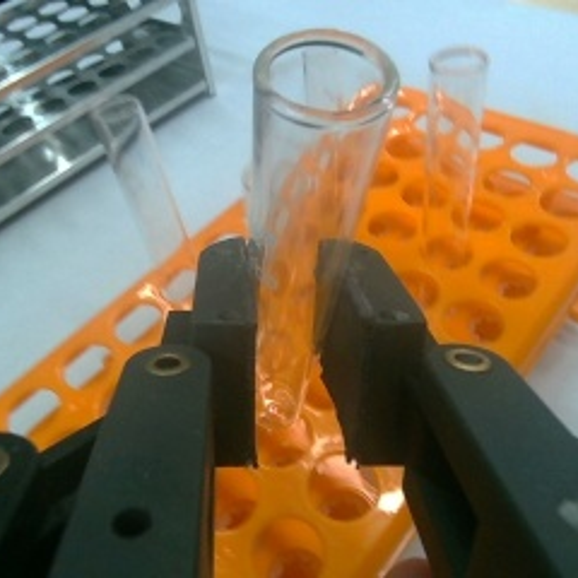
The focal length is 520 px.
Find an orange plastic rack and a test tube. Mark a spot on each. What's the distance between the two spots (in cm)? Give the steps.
Orange plastic rack: at (314, 521), depth: about 13.4 cm
Test tube: at (458, 66), depth: about 13.8 cm
Difference in the image plane: about 12.5 cm
Depth difference = 13.8 - 13.4 = 0.4 cm
Distance = sqrt(difference in the image plane^2 + depth difference^2) = sqrt(12.5^2 + 0.4^2) = 12.5 cm
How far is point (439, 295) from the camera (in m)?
0.173
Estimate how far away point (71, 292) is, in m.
0.267
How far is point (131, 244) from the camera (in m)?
0.283
